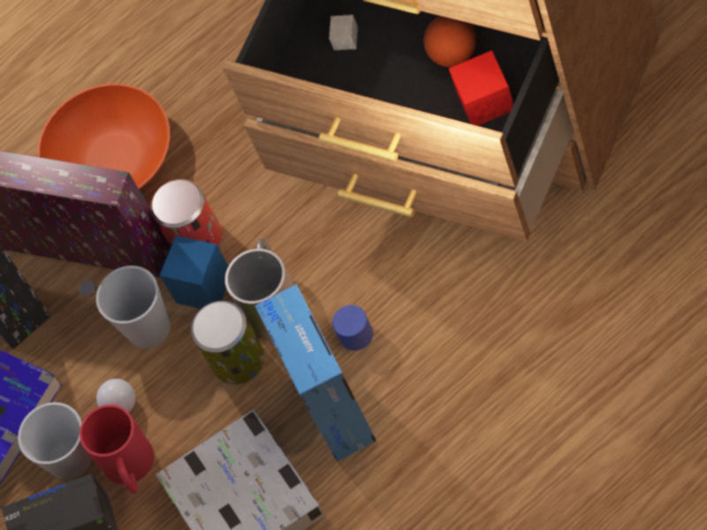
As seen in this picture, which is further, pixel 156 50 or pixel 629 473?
pixel 156 50

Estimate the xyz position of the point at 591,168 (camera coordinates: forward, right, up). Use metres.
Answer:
(3.480, 0.315, 0.128)

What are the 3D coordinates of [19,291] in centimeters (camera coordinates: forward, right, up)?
(352.3, -44.9, -3.6)

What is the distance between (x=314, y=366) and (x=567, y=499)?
1.220 feet

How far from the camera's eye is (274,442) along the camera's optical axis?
341.0cm

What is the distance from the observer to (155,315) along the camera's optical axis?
348.5 centimetres

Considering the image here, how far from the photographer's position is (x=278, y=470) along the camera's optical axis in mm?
3390

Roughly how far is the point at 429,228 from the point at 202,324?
0.35 m

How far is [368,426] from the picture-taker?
11.084ft

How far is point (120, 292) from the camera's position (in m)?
3.53

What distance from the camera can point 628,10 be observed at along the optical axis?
344.4cm

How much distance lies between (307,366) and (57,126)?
668 mm

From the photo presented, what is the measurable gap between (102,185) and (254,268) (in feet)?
0.76

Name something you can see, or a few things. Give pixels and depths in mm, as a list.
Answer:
- box (315,373): 3243 mm

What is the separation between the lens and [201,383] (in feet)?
11.53

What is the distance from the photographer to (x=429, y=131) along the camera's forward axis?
10.497 ft

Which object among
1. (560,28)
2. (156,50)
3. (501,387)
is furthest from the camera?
(156,50)

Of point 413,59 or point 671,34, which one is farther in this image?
point 671,34
